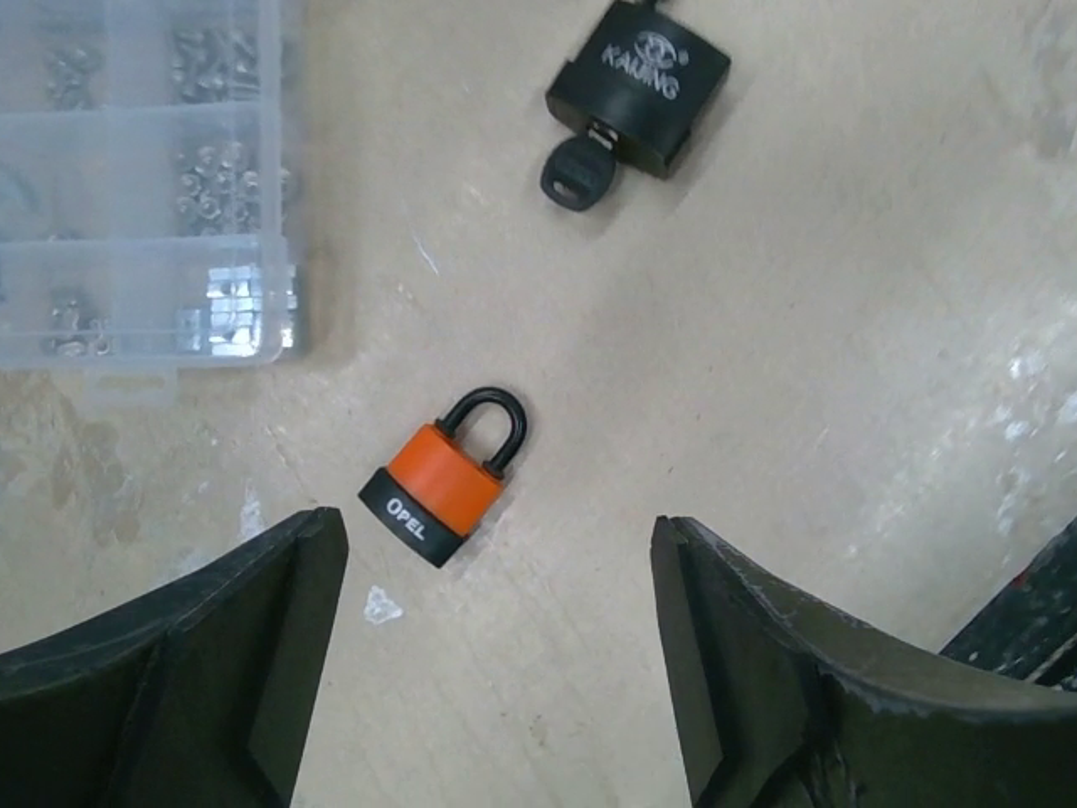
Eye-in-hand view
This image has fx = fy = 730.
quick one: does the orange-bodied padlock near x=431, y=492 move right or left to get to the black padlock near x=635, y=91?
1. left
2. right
2

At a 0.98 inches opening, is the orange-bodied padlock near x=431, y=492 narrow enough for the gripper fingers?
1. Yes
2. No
2

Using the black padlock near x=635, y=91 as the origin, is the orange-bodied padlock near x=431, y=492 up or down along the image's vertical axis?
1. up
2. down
2

